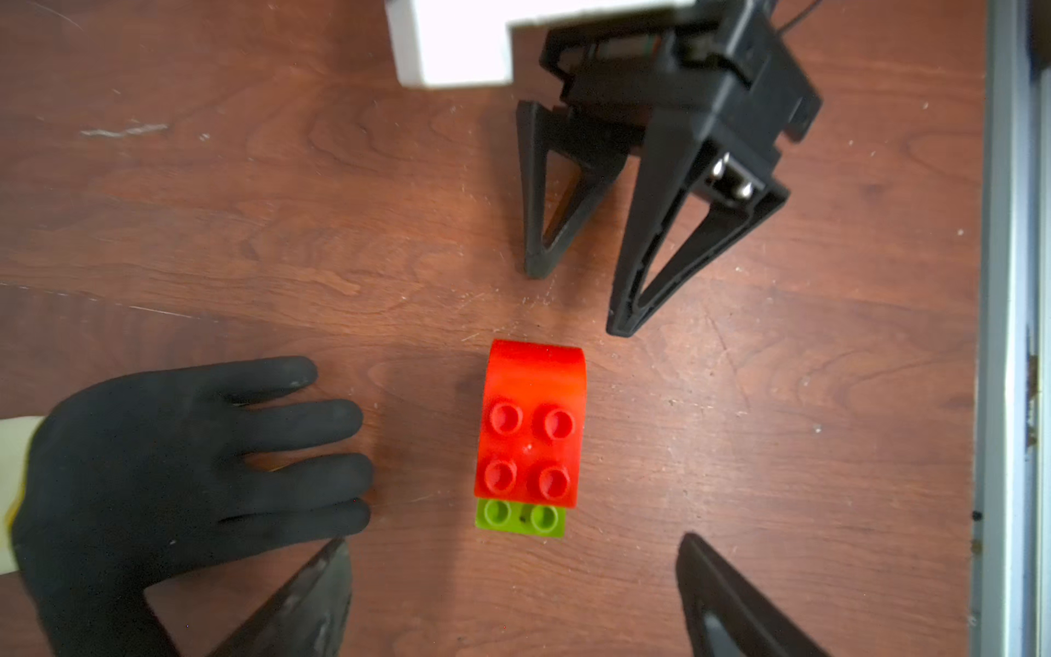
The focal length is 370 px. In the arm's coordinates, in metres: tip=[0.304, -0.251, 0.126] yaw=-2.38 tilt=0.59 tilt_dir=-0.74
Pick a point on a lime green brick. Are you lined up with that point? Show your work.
Lime green brick: pixel (505, 516)
Where the gripper would land: (522, 511)
Offset right in the picture ≈ -0.006 m
Offset up in the picture ≈ -0.005 m
Picture right, in the arm's axes = (cos(yaw), sin(yaw)) = (cos(-2.38), sin(-2.38)) = (-0.724, -0.690)
Picture up, in the arm's axes = (-sin(yaw), cos(yaw)) = (0.690, -0.724)
Move = offset right * picture right + offset up * picture up = -0.006 * (-0.724, -0.690) + (-0.005) * (0.690, -0.724) = (0.001, 0.008) m
New position = tip + move = (0.304, -0.251) + (0.001, 0.008) = (0.305, -0.243) m
Length of the move = sqrt(0.001^2 + 0.008^2) = 0.008 m
Lined up (within 0.02 m)? 0.008 < 0.02, so yes
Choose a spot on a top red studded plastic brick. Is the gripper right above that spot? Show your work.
Top red studded plastic brick: pixel (534, 375)
Where the gripper would land: (522, 511)
Offset right in the picture ≈ 0.005 m
Offset up in the picture ≈ 0.041 m
Picture right, in the arm's axes = (cos(yaw), sin(yaw)) = (cos(-2.38), sin(-2.38)) = (-0.724, -0.690)
Picture up, in the arm's axes = (-sin(yaw), cos(yaw)) = (0.690, -0.724)
Move = offset right * picture right + offset up * picture up = 0.005 * (-0.724, -0.690) + 0.041 * (0.690, -0.724) = (0.025, -0.033) m
New position = tip + move = (0.304, -0.251) + (0.025, -0.033) = (0.329, -0.284) m
Length of the move = sqrt(0.025^2 + (-0.033)^2) = 0.041 m
Lined up (within 0.02 m)? 0.041 >= 0.02, so no
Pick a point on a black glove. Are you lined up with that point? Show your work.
Black glove: pixel (148, 502)
Where the gripper would land: (522, 511)
Offset right in the picture ≈ -0.186 m
Offset up in the picture ≈ -0.016 m (measured parallel to the ground, though from here the point appears above the landing spot)
Picture right, in the arm's axes = (cos(yaw), sin(yaw)) = (cos(-2.38), sin(-2.38)) = (-0.724, -0.690)
Picture up, in the arm's axes = (-sin(yaw), cos(yaw)) = (0.690, -0.724)
Move = offset right * picture right + offset up * picture up = -0.186 * (-0.724, -0.690) + (-0.016) * (0.690, -0.724) = (0.124, 0.140) m
New position = tip + move = (0.304, -0.251) + (0.124, 0.140) = (0.428, -0.111) m
Length of the move = sqrt(0.124^2 + 0.140^2) = 0.187 m
Lined up (within 0.02 m)? 0.187 >= 0.02, so no
